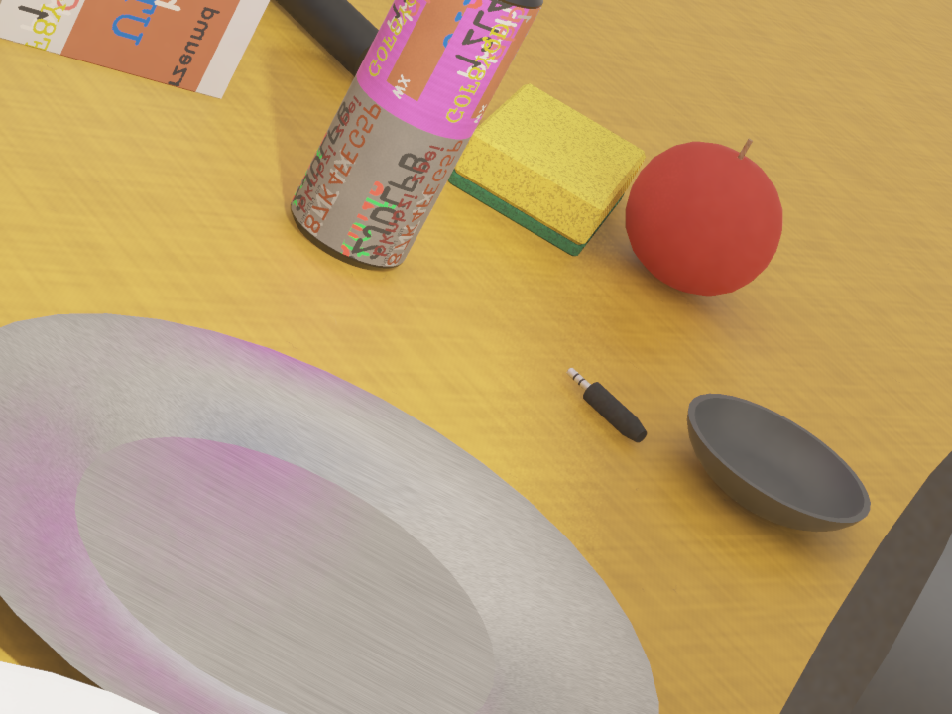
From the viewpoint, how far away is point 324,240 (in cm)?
103.2

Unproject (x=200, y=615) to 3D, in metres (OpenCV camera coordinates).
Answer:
(-0.082, 0.077, 0.758)

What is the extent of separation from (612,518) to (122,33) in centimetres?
31.2

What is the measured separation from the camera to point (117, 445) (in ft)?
2.685

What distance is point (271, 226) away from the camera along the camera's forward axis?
1.034 metres

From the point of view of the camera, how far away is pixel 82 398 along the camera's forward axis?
2.695 feet

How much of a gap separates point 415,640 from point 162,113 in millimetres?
355

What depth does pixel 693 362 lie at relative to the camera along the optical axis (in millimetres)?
1129

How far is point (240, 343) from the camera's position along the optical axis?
35.23 inches

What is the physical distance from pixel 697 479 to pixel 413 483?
0.182 m

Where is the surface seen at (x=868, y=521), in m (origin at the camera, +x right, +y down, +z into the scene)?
(0.166, 0.069, 1.071)

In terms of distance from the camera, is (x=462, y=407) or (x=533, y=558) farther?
(x=462, y=407)

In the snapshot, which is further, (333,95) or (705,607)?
(333,95)

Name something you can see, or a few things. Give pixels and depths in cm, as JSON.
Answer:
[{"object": "plug", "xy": [610, 408], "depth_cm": 102.5}, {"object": "plate", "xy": [280, 539], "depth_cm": 81.7}]

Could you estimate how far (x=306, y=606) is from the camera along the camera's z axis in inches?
31.13

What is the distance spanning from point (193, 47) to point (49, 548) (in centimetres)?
41.1

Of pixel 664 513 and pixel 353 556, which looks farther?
pixel 664 513

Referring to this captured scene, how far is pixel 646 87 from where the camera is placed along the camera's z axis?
1.450 meters
